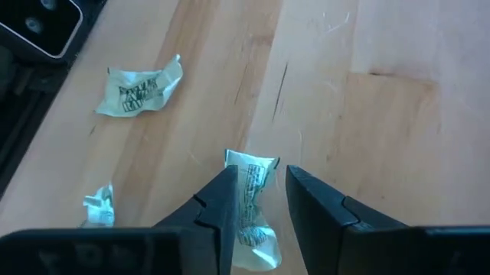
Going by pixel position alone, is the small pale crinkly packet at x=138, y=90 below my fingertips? No.
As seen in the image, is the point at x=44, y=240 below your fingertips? Yes.
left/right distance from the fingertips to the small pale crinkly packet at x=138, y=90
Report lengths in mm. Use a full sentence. Lining my fingers up with the small pale crinkly packet at x=138, y=90 takes a sideways move of 74 mm left.
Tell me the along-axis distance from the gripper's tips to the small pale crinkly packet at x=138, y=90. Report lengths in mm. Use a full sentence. The fingertips would draw level with the small pale crinkly packet at x=138, y=90 after a forward move of 56 mm.
